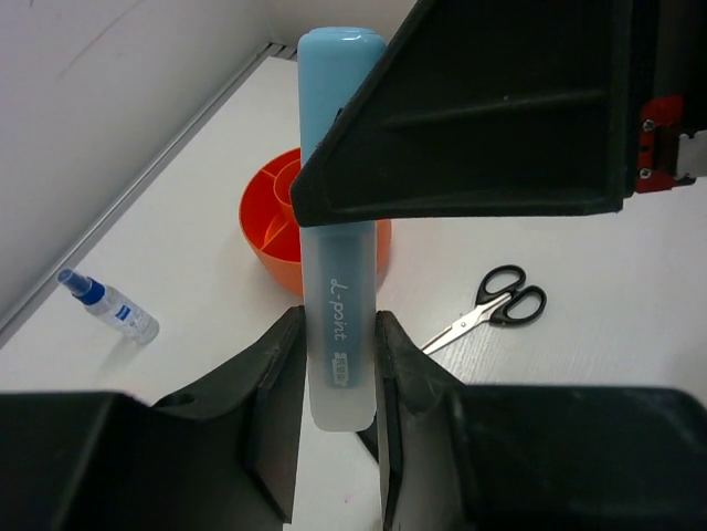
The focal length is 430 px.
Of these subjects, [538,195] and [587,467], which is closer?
[587,467]

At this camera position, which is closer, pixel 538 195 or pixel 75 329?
pixel 538 195

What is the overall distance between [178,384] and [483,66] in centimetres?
43.8

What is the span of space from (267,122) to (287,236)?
292mm

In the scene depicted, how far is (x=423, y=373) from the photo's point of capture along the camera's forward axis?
8.9 centimetres

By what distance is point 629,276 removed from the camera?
0.433 m

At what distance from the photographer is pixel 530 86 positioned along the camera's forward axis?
8.9 cm

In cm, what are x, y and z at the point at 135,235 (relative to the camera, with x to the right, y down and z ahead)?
(-28.6, -4.6, 55.4)

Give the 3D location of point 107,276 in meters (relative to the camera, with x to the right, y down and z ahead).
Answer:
(-0.306, 0.006, 0.526)

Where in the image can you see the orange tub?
(267, 227)

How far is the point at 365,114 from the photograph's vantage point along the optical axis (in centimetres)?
10.3

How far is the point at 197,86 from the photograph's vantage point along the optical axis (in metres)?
0.693

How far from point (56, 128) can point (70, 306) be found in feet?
0.737

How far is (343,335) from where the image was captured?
0.135m

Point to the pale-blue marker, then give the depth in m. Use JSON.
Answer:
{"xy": [334, 100], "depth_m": 0.112}

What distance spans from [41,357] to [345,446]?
36.1cm

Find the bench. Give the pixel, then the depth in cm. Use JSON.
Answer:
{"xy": [574, 267], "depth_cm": 44.6}

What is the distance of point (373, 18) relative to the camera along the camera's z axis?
26.37 inches

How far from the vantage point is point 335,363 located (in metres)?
0.139

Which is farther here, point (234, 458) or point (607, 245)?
point (607, 245)
